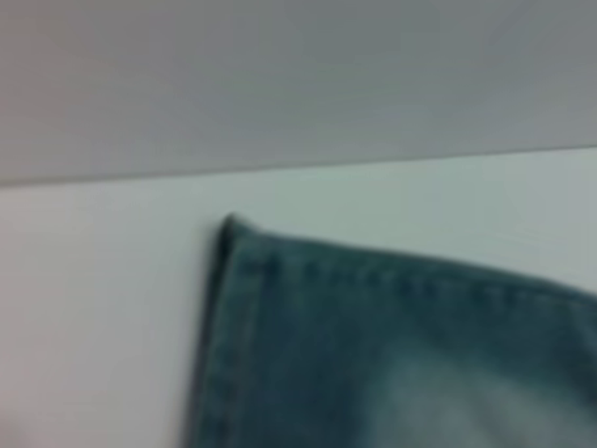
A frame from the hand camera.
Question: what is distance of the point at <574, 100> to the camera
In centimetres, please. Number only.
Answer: 50.7

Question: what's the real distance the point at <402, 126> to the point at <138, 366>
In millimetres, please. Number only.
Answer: 206

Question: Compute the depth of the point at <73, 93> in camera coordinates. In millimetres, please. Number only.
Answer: 332

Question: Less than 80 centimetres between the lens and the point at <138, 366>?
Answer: yes

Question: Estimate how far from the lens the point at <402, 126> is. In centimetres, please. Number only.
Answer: 45.3

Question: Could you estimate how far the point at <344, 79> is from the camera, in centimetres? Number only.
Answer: 39.6

